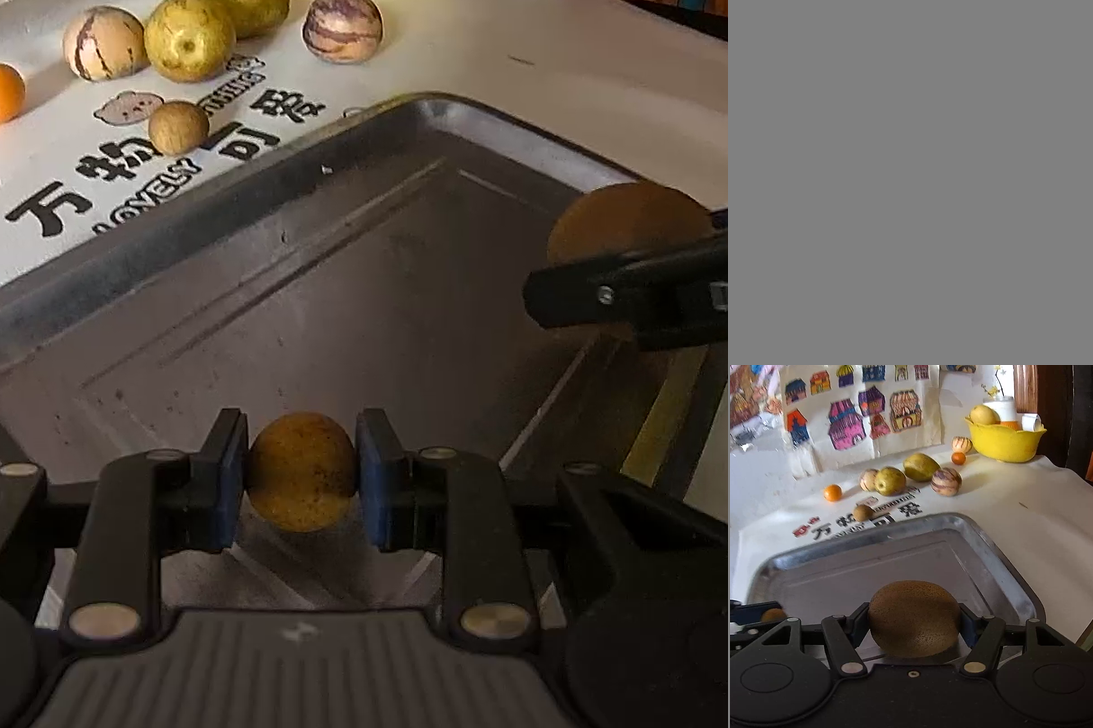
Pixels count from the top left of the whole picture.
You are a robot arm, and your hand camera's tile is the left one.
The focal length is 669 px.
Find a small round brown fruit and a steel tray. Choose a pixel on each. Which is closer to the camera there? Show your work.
Small round brown fruit: at (301, 470), depth ≈ 13.1 cm
Steel tray: at (295, 272), depth ≈ 25.3 cm
Compare the depths: 13.1 < 25.3
Closer to the camera: small round brown fruit
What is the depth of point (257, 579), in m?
0.157
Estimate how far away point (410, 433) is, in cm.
20.0
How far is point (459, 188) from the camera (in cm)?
30.7
